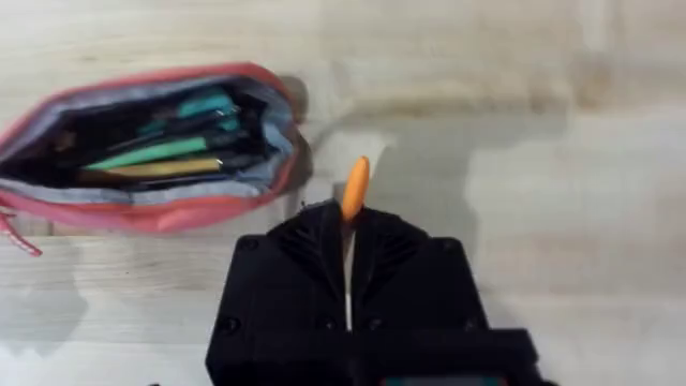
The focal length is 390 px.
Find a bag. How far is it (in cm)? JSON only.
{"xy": [89, 180], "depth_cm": 26.5}
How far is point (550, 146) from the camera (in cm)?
29.7
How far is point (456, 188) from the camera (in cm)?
30.5
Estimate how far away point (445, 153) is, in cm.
30.4
